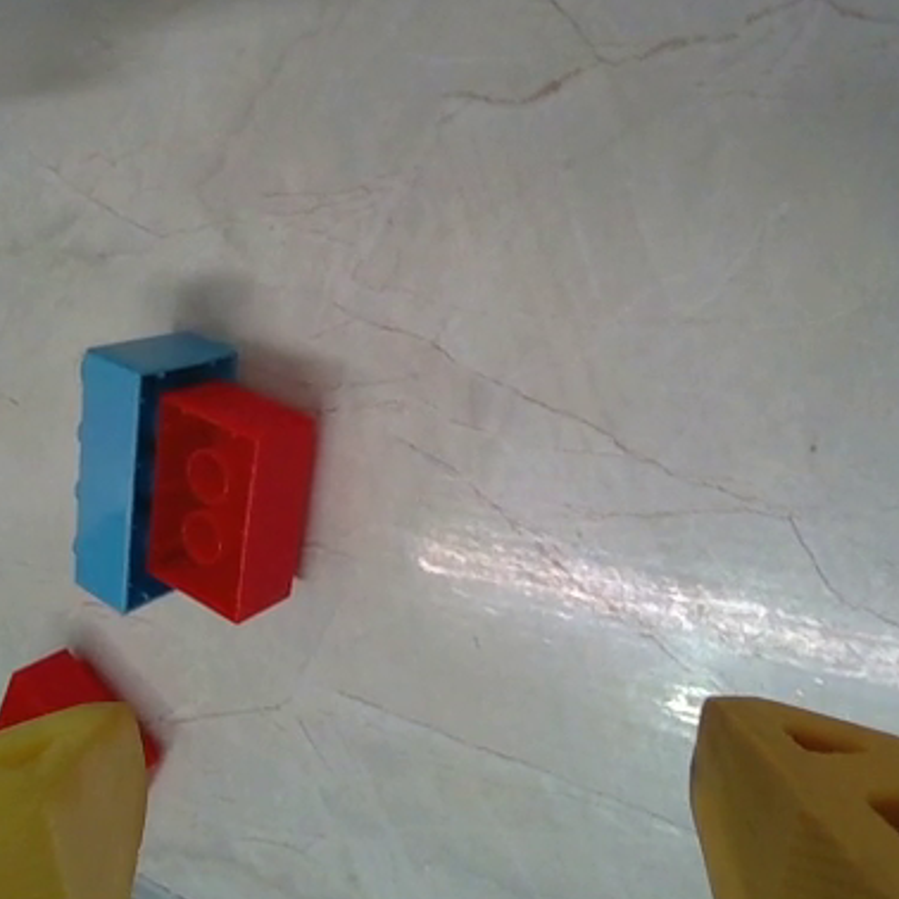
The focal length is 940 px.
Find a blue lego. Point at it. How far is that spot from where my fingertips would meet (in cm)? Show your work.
Where the fingertips would meet: at (415, 753), depth: about 9.3 cm
Blue lego: at (129, 374), depth: about 20.9 cm
Forward = object depth - fingertip depth = 20.9 - 9.3 = 11.6 cm
Right of the fingertips: about -6.2 cm
Down from the fingertips: about -4.1 cm
Distance = sqrt(forward^2 + right^2 + down^2) = sqrt(11.6^2 + (-6.2)^2 + (-4.1)^2) = 13.8 cm
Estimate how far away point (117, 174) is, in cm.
24.5
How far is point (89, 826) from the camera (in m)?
0.079
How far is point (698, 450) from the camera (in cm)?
17.1
